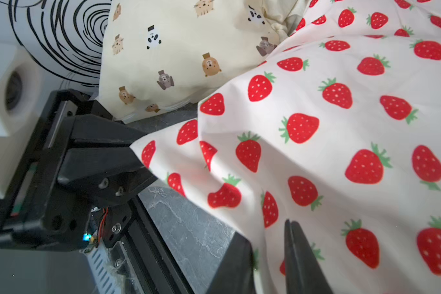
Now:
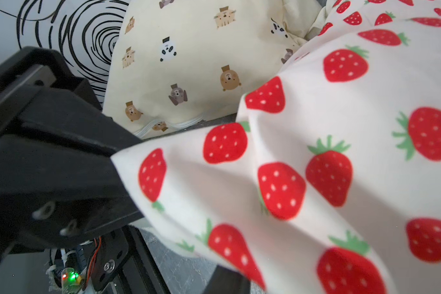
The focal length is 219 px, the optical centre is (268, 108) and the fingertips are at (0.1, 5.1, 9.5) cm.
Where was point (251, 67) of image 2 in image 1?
[229, 55]
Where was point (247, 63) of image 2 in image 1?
[225, 51]
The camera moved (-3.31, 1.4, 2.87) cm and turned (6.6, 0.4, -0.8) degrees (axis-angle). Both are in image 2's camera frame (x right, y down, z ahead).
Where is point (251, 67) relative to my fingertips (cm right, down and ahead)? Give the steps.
Same point in image 1: (229, 55)
Lens distortion: small
Corrected for the turn = (229, 55) rotated by (-6.6, -0.4, 0.8) degrees = (229, 81)
Shift in x = 229 − 251 = -22 px
Pixels from centre = 229 − 268 = -39 px
Depth = (focal length × move right − pixels from centre × move ahead) ÷ shift = (219 × (-3.31) − (-39) × 2.87) ÷ (-22) = (-724.89 − (-111.93)) ÷ (-22) = -612.96 ÷ (-22) = 27.9 cm
Right of the camera ≈ -2.2 cm
Down from the camera ≈ -4.9 cm
From the fingertips = (right, down, depth) − fingertips = (-2.2, -4.9, 27.9) − (0.1, 5.1, 9.5) = (-2.3, -10.0, 18.4) cm
If I closed now, would that point be between the fingertips? no
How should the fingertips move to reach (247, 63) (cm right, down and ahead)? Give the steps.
Same point in image 1: (225, 51)
Lens distortion: small
Corrected for the turn = (225, 51) rotated by (-6.6, -0.4, 0.8) degrees = (225, 77)
Shift in x = 225 − 247 = -22 px
Pixels from centre = 225 − 268 = -43 px
Depth = (focal length × move right − pixels from centre × move ahead) ÷ shift = (219 × (-3.31) − (-43) × 2.87) ÷ (-22) = (-724.89 − (-123.41)) ÷ (-22) = -601.48 ÷ (-22) = 27.3 cm
Right of the camera ≈ -2.7 cm
Down from the camera ≈ -5.3 cm
From the fingertips = (right, down, depth) − fingertips = (-2.7, -5.3, 27.3) − (0.1, 5.1, 9.5) = (-2.8, -10.4, 17.8) cm
If I closed now, would that point be between the fingertips? no
